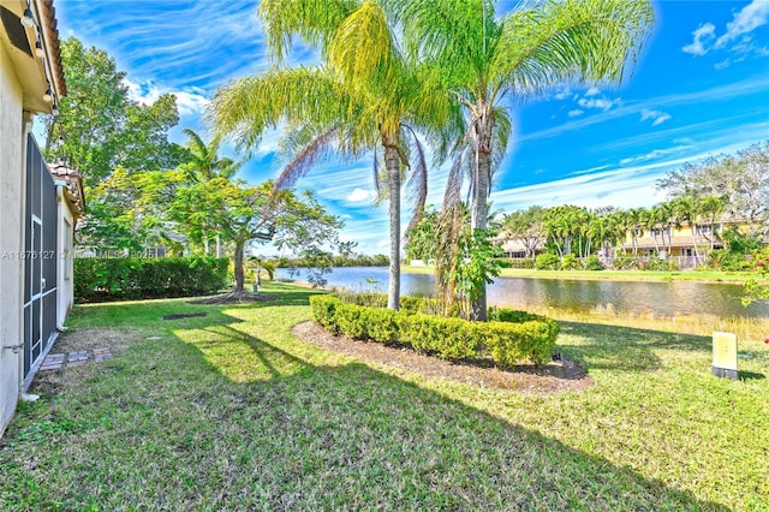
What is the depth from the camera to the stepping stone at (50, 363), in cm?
517.6
